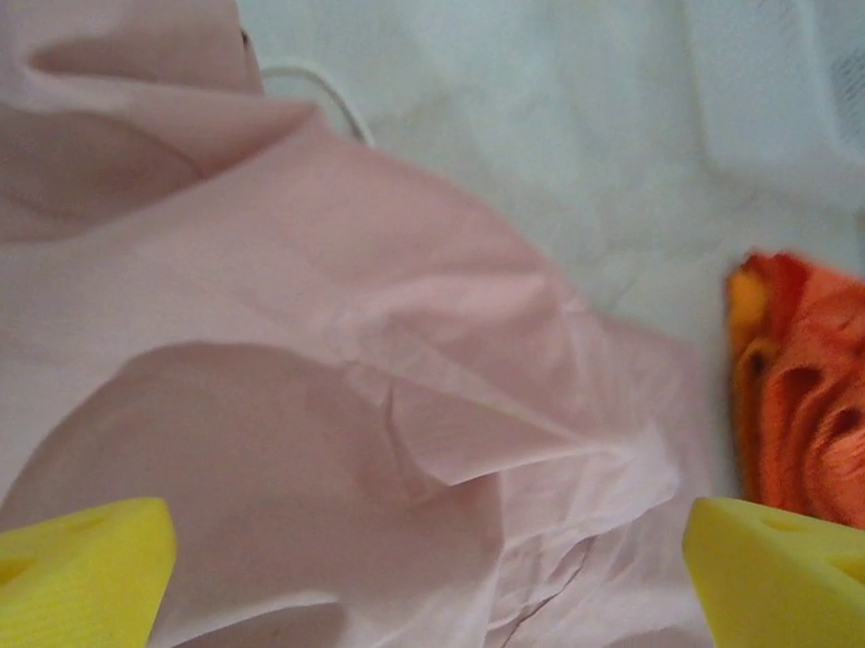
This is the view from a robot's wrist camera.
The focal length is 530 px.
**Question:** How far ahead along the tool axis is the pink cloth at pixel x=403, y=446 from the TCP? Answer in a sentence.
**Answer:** Along where the gripper points, the separation between its tips and the pink cloth at pixel x=403, y=446 is 74 mm.

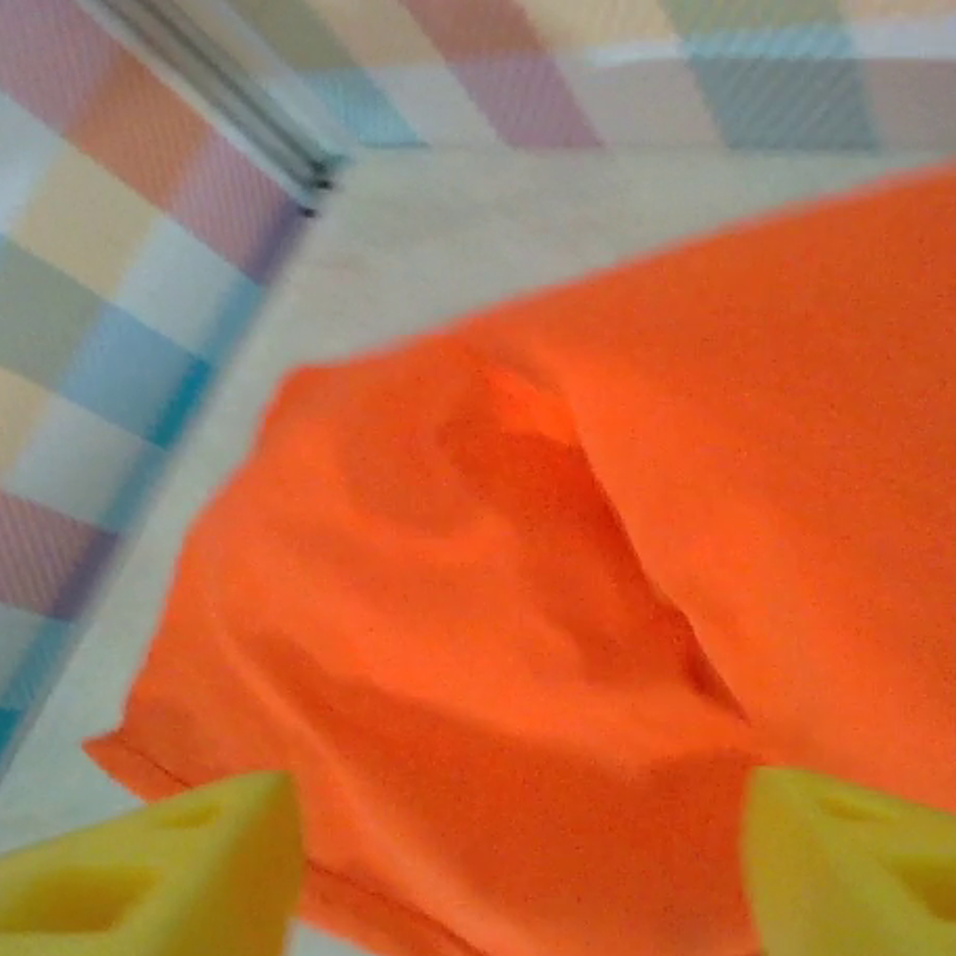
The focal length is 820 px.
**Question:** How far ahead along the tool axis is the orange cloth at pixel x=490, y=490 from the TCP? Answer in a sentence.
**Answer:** Along where the gripper points, the separation between its tips and the orange cloth at pixel x=490, y=490 is 287 mm.

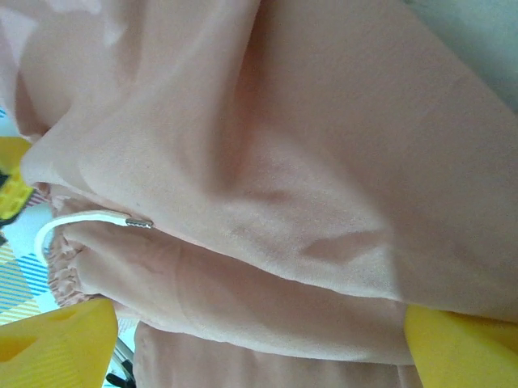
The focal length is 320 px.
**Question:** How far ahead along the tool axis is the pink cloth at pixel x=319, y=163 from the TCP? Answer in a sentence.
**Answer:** Along where the gripper points, the separation between its tips and the pink cloth at pixel x=319, y=163 is 11 mm.

